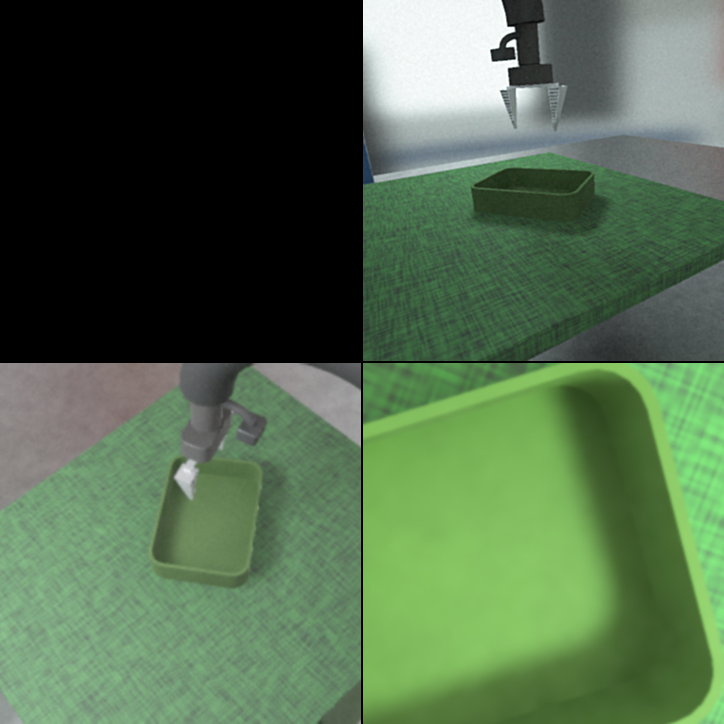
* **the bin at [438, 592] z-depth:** 300 millimeters
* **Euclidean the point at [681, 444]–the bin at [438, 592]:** 158 millimeters
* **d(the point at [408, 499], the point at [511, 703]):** 131 millimeters
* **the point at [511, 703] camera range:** 319 millimeters
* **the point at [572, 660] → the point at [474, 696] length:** 60 millimeters
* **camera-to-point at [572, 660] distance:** 324 millimeters
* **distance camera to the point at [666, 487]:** 267 millimeters
